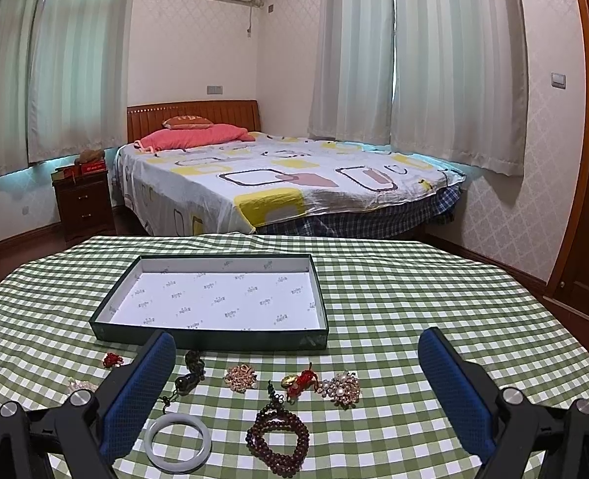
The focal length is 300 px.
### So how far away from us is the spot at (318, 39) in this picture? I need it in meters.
Maybe 2.135 m.

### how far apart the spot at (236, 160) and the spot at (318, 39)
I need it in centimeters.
Roughly 160.2 cm.

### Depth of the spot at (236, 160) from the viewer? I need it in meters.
Looks like 1.362 m.

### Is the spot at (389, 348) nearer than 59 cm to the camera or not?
yes

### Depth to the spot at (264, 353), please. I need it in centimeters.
35.9 cm from the camera.

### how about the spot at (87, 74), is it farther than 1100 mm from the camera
yes

